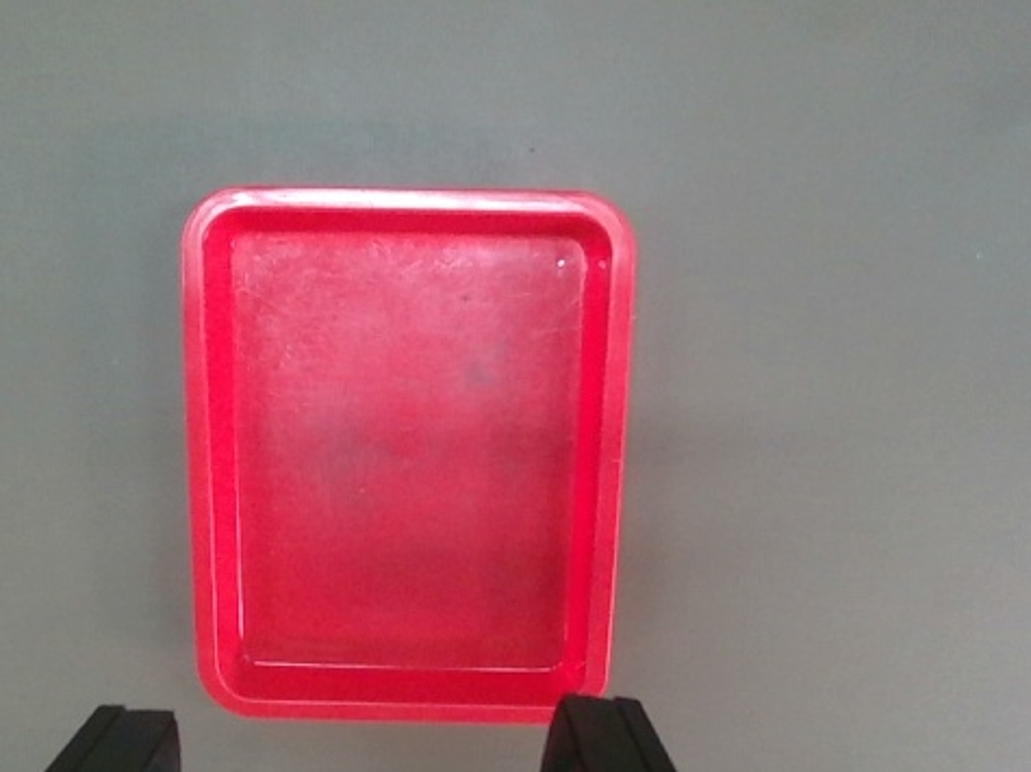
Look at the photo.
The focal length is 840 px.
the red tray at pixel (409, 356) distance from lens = 52.6 centimeters
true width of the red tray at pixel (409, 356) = 26.3 centimeters
